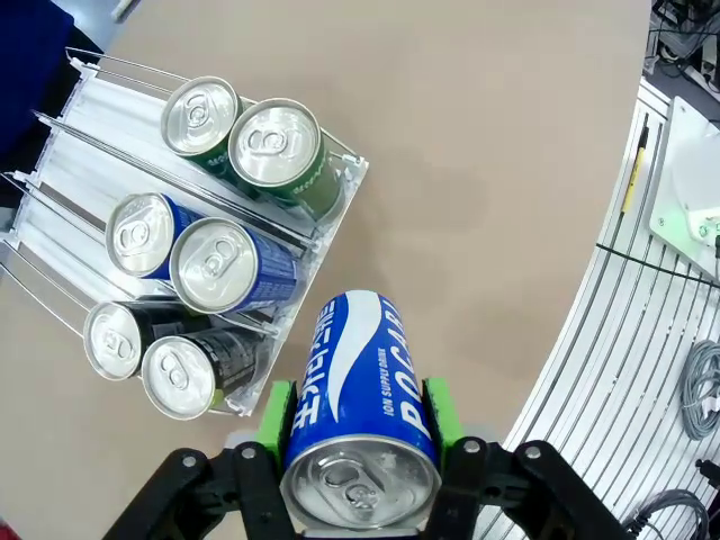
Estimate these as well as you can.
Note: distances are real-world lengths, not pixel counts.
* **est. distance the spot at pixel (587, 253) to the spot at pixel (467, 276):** 5 in
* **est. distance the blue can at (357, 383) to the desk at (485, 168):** 11 in
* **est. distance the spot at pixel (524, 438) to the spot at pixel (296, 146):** 18 in
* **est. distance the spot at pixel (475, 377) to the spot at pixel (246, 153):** 10 in
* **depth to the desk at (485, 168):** 14 in
